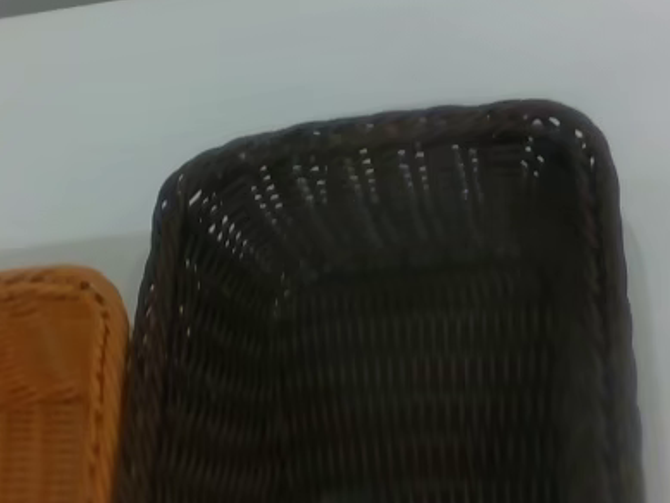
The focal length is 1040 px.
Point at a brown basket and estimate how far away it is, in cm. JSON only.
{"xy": [384, 305], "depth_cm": 52.2}
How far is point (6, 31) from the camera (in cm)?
70.6
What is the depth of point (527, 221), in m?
0.49
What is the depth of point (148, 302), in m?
0.48
